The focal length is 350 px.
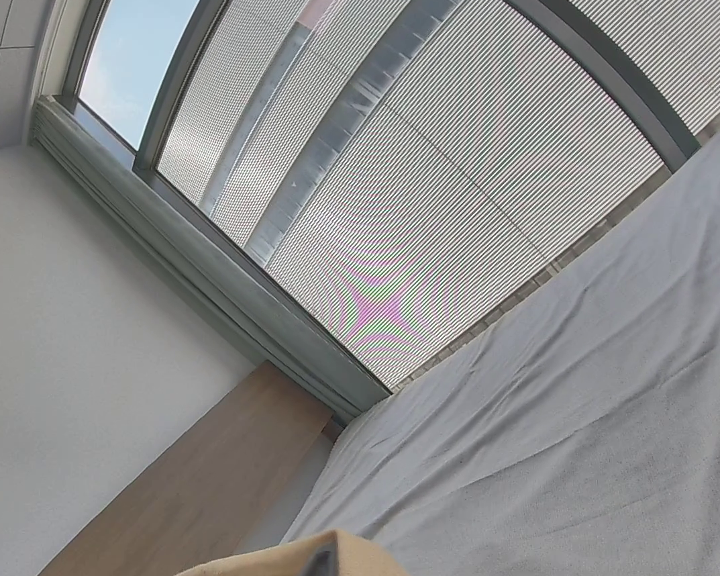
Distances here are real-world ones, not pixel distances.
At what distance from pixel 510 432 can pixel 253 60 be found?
154.3 cm

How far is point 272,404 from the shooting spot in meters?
1.345

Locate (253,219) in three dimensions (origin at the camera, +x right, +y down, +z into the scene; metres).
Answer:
(-0.460, -0.308, 1.508)

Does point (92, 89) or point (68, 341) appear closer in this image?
point (68, 341)

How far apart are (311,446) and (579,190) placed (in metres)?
1.342

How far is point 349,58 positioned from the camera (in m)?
1.166

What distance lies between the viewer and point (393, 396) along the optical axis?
131.0cm

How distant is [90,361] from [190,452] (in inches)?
20.64

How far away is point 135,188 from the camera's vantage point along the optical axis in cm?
141.7

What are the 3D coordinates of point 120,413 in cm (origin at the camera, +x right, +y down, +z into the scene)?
(-83.9, 40.2, 99.8)

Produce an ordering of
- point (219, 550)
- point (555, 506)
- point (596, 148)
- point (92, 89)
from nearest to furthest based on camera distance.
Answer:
1. point (555, 506)
2. point (219, 550)
3. point (596, 148)
4. point (92, 89)

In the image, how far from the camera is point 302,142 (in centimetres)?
132.4

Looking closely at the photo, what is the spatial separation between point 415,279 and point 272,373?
733 millimetres

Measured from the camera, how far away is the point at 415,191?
122.7cm

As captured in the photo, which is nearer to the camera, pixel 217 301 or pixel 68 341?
pixel 68 341

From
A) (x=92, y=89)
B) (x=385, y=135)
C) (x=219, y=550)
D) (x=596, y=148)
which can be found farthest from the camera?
(x=92, y=89)

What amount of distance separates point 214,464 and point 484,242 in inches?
47.42

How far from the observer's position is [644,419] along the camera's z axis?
0.332 metres

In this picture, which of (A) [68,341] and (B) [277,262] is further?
(B) [277,262]

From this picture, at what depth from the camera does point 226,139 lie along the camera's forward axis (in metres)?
1.437

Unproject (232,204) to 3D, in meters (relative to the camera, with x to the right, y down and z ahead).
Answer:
(-0.567, -0.389, 1.528)

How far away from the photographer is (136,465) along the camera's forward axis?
0.907 meters

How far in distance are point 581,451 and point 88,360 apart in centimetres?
146.7
